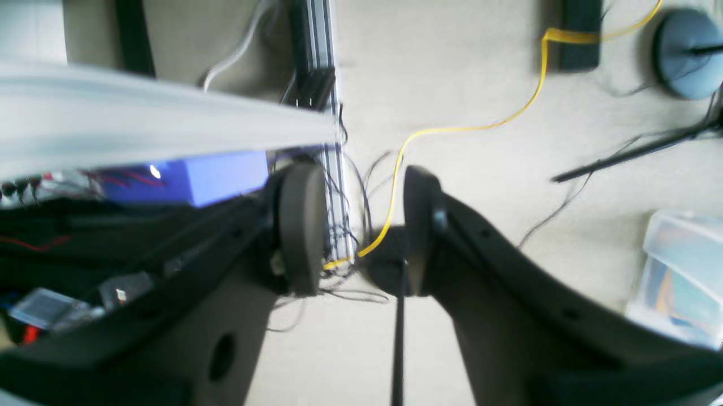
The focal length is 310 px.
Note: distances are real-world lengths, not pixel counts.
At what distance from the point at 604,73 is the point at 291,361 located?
1.224 meters

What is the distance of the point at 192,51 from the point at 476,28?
0.791 metres

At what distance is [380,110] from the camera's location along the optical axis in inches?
33.25

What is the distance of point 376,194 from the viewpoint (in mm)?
891

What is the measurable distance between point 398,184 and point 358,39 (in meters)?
0.399

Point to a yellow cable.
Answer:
(508, 118)

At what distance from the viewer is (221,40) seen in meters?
0.879

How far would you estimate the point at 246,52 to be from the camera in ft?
2.870

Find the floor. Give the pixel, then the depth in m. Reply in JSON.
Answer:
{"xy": [479, 73], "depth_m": 0.791}

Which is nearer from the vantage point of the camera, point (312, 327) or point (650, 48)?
point (650, 48)

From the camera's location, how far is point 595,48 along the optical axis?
2.396 feet

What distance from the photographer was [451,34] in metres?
0.782

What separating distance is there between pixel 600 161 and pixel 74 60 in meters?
1.554

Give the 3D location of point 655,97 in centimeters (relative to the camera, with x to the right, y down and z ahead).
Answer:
(71.4, -25.7, 74.2)

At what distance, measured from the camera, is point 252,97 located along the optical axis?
0.899 metres

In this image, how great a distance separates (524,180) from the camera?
2.703 feet

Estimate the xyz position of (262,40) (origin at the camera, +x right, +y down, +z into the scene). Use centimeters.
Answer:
(-27.7, -45.6, 86.3)
